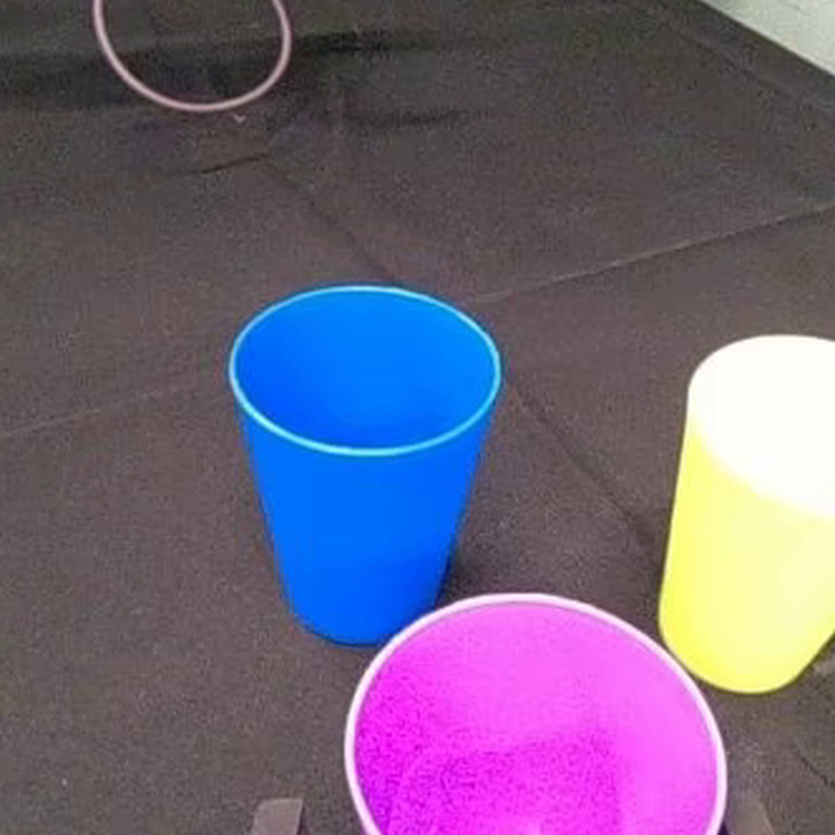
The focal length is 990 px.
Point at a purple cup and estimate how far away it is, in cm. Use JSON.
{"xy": [531, 750], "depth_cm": 21.3}
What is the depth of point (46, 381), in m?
0.345
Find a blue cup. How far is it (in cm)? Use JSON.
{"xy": [365, 386], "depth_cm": 27.1}
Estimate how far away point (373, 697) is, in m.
0.174
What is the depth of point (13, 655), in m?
0.266
